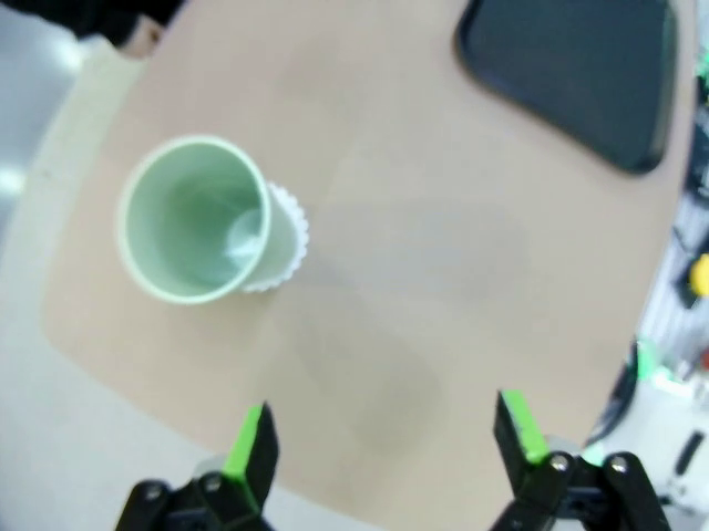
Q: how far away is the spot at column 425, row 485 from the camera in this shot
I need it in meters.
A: 0.351
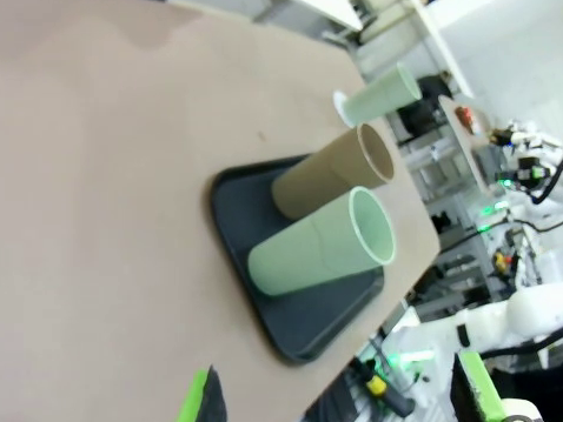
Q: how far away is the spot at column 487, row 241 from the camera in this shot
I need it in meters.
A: 2.067
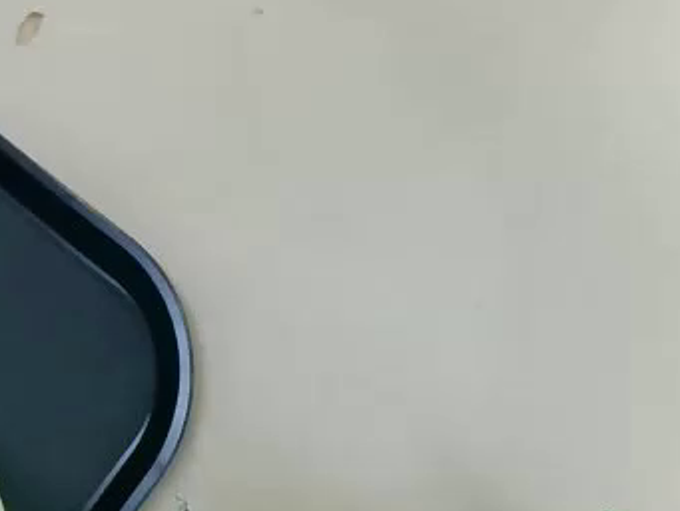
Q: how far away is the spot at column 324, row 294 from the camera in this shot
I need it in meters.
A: 0.257
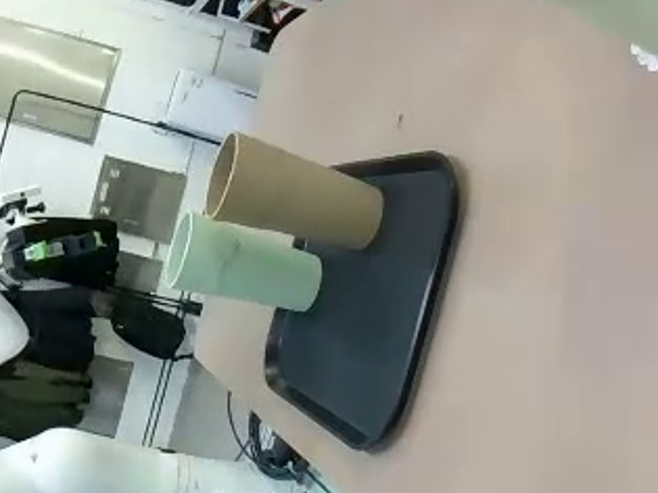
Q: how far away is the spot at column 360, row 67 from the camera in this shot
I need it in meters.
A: 0.902
